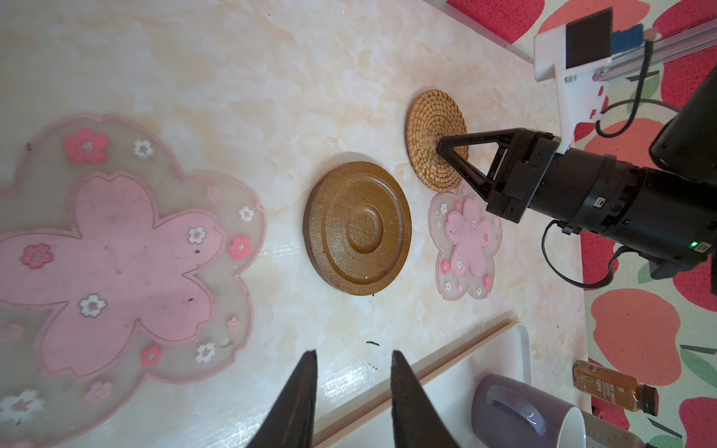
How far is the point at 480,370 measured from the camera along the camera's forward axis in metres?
0.323

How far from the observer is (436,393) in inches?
10.78

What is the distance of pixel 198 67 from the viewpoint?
0.161m

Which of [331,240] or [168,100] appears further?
[331,240]

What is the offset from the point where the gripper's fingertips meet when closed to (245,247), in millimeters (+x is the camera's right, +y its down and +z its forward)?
(-74, -33, 77)

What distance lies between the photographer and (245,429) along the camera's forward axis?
170 millimetres

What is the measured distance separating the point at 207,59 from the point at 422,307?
0.900 ft

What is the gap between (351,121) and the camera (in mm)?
227

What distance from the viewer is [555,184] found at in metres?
0.203

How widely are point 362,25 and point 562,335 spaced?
604mm

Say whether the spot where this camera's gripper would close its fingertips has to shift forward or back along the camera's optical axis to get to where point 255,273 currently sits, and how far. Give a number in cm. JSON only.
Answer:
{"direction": "forward", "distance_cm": 8.1}

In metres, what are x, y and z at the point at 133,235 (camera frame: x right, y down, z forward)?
(-0.124, 0.008, 0.141)

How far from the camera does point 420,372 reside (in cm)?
26.5

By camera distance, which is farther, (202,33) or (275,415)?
(202,33)

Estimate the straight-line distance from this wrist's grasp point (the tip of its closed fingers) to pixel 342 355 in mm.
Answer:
131

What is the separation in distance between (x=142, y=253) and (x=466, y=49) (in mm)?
400

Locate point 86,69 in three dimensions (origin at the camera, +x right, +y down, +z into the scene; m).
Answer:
(-0.142, -0.075, 0.133)

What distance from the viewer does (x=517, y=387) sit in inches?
11.71

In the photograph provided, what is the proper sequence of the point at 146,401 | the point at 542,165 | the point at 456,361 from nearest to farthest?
1. the point at 146,401
2. the point at 542,165
3. the point at 456,361

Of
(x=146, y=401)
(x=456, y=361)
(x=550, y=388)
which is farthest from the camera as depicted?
(x=550, y=388)

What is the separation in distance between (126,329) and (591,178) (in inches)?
12.81

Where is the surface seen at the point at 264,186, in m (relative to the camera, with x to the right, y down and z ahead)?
(-0.065, -0.023, 0.182)

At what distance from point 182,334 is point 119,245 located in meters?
0.059

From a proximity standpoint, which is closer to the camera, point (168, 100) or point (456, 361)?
point (168, 100)

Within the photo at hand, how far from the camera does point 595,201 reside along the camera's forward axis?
0.626ft

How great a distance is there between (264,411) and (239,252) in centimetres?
10.7

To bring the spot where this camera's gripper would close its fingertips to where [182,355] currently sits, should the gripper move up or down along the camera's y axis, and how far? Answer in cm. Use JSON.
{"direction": "down", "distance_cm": 2.6}
